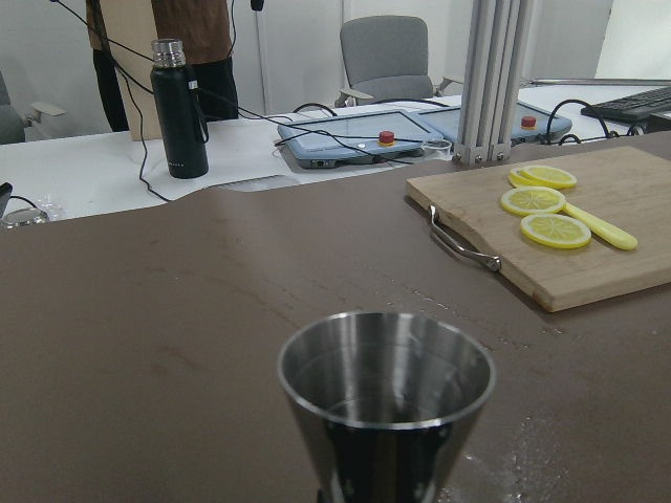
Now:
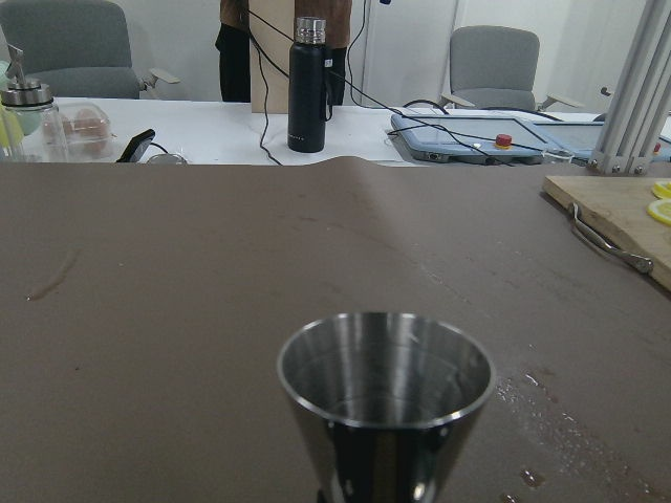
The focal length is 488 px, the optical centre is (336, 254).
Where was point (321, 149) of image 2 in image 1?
[205, 172]
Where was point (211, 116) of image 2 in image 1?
[85, 153]
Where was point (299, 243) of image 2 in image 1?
[141, 302]
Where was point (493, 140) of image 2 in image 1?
[377, 138]
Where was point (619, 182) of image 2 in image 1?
[477, 175]
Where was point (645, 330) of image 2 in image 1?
[490, 336]
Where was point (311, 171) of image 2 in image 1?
[168, 211]
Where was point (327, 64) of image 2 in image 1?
[192, 86]
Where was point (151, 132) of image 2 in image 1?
[7, 186]
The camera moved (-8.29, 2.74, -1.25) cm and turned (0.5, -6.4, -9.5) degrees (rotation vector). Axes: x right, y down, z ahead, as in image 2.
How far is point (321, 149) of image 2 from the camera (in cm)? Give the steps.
Same point in image 1: (205, 172)
Lens distortion: small
Without the rotation = (205, 172) rotated by (-0.5, 6.4, 9.5) degrees = (276, 163)
Disparity in x = 276 − 321 = -45 px
Pixels from centre = 276 − 336 = -60 px
Depth = (focal length × move right − pixels from centre × move ahead) ÷ disparity = (488 × (-8.29) − (-60) × (-1.25)) ÷ (-45) = (-4045.52 − 75) ÷ (-45) = -4120.52 ÷ (-45) = 91.6 cm
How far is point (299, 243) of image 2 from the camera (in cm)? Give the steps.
Same point in image 1: (141, 302)
Lens distortion: small
Without the rotation = (141, 302) rotated by (-0.5, 6.4, 9.5) degrees = (196, 277)
Disparity in x = 196 − 299 = -103 px
Pixels from centre = 196 − 336 = -140 px
Depth = (focal length × move right − pixels from centre × move ahead) ÷ disparity = (488 × (-8.29) − (-140) × (-1.25)) ÷ (-103) = (-4045.52 − 175) ÷ (-103) = -4220.52 ÷ (-103) = 41.0 cm
